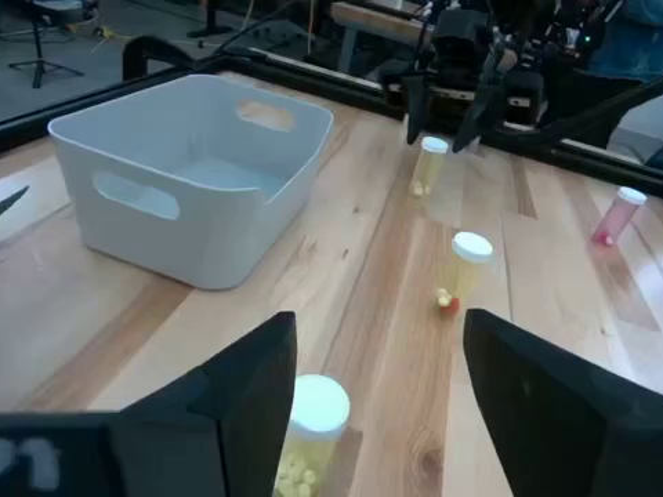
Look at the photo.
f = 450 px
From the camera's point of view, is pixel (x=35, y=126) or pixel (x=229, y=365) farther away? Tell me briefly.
Checking pixel (x=229, y=365) against pixel (x=35, y=126), the farther from the camera turns out to be pixel (x=35, y=126).
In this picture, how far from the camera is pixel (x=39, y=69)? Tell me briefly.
The distance between the lens and pixel (x=39, y=69) is 114.7 inches.
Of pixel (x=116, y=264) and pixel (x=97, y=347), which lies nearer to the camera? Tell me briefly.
Of pixel (x=116, y=264) and pixel (x=97, y=347), the one in front from the camera's view is pixel (x=97, y=347).
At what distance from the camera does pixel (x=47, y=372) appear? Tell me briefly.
Measured from the camera, pixel (x=47, y=372) is 9.3 inches away.
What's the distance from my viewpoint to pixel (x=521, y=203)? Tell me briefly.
Pixel (x=521, y=203) sits 21.3 inches from the camera.
